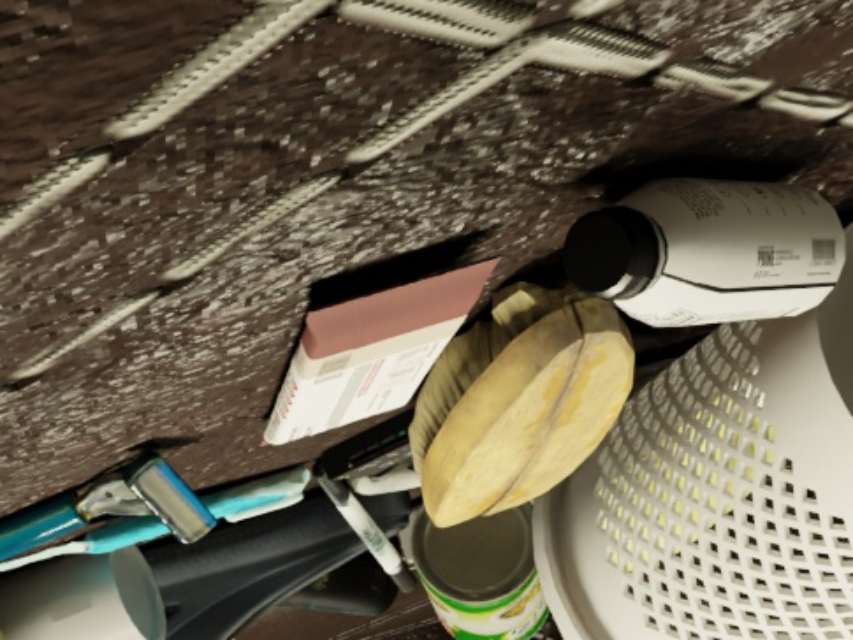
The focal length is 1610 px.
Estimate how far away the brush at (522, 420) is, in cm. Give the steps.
Edge pixels: (422, 499), (621, 315)
True span across the line of sight ≈ 9.7 cm
Span in pixels = √((621 − 422)² + (499 − 315)²) = 271 px
Distance from the camera = focal length × true span / span in pixels = 1610 × 9.7 / 271 = 57.6 cm
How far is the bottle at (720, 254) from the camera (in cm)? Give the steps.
Edge pixels: (560, 257), (845, 243)
True span across the line of sight ≈ 8.1 cm
Span in pixels = √((845 − 560)² + (257 − 243)²) = 285 px
Distance from the camera = focal length × true span / span in pixels = 1610 × 8.1 / 285 = 45.8 cm
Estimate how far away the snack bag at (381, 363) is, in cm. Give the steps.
Edge pixels: (263, 442), (498, 261)
True span across the line of sight ≈ 9.3 cm
Span in pixels = √((498 − 263)² + (442 − 261)²) = 297 px
Distance from the camera = focal length × true span / span in pixels = 1610 × 9.3 / 297 = 50.4 cm
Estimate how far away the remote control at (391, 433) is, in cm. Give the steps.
Edge pixels: (311, 476), (669, 339)
True span across the line of sight ≈ 15.7 cm
Span in pixels = √((669 − 311)² + (476 − 339)²) = 383 px
Distance from the camera = focal length × true span / span in pixels = 1610 × 15.7 / 383 = 66.0 cm
